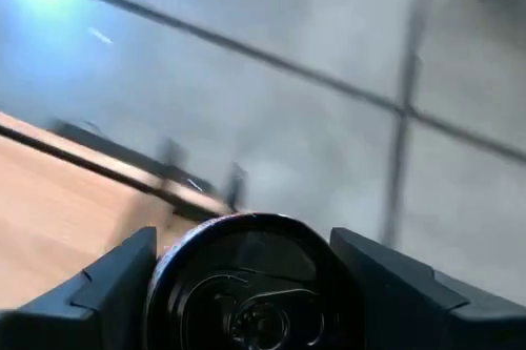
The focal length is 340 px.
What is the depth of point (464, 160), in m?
1.712
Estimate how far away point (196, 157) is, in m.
1.481
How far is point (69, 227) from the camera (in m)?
0.402
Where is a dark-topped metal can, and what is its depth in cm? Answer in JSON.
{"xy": [254, 293], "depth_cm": 8.2}
